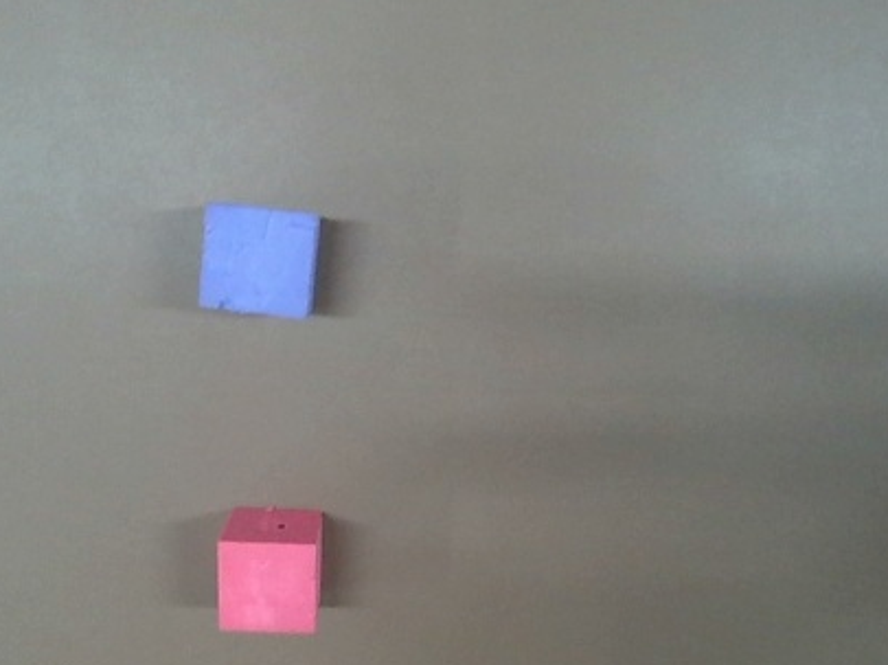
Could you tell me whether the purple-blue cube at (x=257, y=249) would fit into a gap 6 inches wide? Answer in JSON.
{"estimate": true}

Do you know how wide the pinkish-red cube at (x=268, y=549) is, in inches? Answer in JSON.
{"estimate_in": 2.4}

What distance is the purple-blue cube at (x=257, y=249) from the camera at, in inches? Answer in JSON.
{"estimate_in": 18.7}

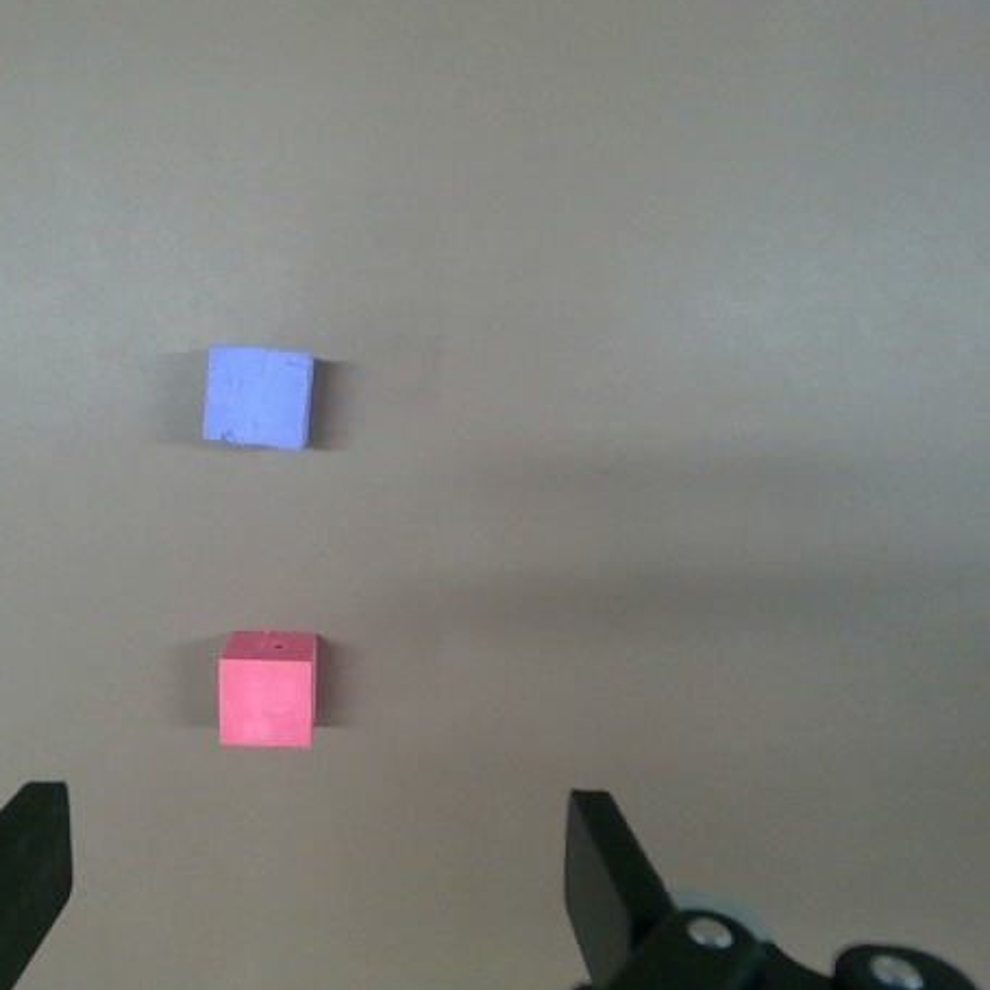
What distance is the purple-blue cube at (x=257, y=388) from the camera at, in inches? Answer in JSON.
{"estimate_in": 20.2}

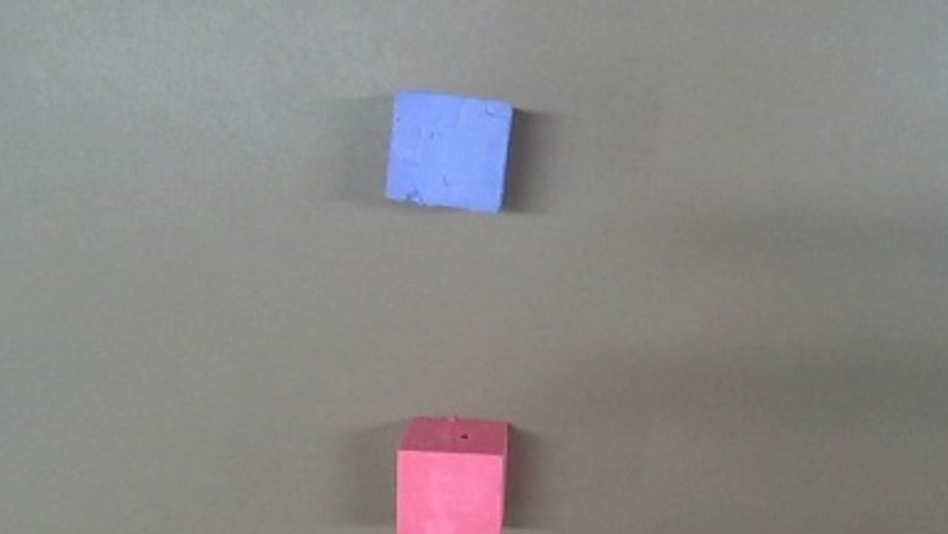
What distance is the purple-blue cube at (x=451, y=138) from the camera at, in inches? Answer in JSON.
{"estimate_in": 19.8}

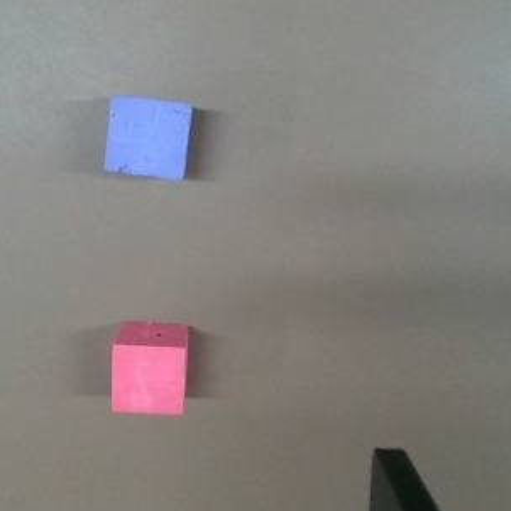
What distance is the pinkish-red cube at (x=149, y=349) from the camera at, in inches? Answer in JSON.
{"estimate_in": 21.1}

